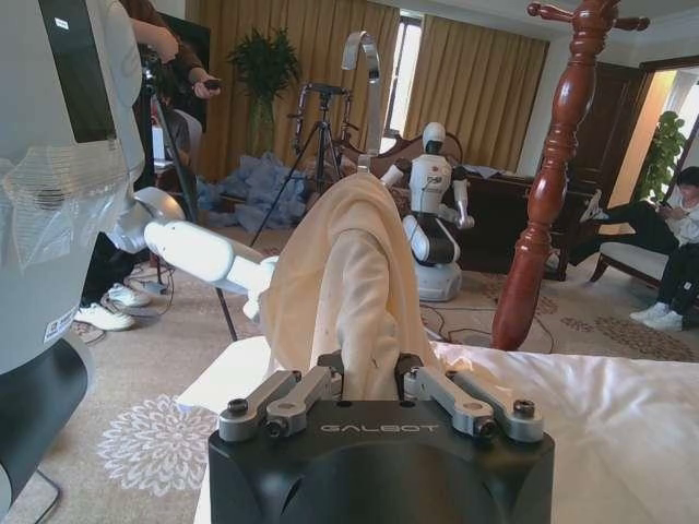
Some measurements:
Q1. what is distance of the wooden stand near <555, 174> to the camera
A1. Roughly 103 centimeters

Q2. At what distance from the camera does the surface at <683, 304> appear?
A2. Roughly 302 centimeters

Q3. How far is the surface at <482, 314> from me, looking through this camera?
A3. Roughly 281 centimeters

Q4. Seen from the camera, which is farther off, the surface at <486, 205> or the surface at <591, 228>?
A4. The surface at <591, 228>

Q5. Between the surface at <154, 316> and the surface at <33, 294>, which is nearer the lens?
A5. The surface at <33, 294>

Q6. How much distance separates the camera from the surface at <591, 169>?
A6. Roughly 480 centimeters

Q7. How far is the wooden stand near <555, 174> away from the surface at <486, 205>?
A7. Roughly 247 centimeters

